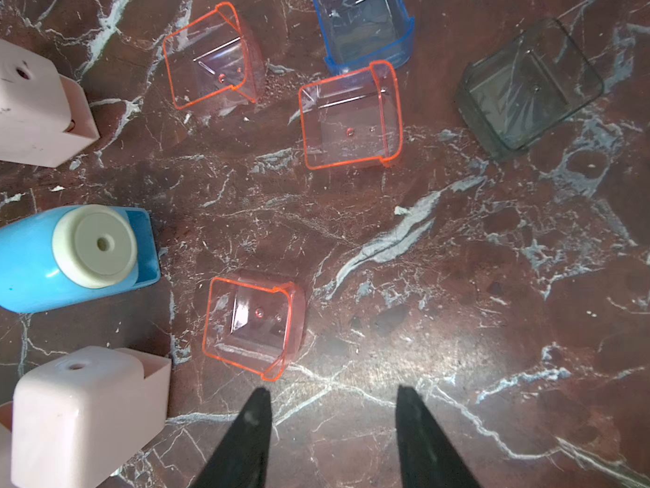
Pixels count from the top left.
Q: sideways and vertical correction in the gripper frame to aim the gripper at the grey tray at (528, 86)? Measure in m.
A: Right: 0.120 m / up: 0.072 m.
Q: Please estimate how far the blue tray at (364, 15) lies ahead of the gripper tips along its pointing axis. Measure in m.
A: 0.195 m.
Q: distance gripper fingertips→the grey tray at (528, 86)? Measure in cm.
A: 20.5 cm.
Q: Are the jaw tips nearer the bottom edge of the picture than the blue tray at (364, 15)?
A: Yes.
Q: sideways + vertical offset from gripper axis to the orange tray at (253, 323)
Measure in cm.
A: Left: 6.1 cm / down: 8.1 cm.
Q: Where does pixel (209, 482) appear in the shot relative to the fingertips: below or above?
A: Below.
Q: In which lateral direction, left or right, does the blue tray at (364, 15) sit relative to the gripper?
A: Right.
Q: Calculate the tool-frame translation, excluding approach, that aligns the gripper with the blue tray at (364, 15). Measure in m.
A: Right: 0.020 m / up: 0.110 m.
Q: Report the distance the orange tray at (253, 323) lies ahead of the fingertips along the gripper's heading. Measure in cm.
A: 11.8 cm.
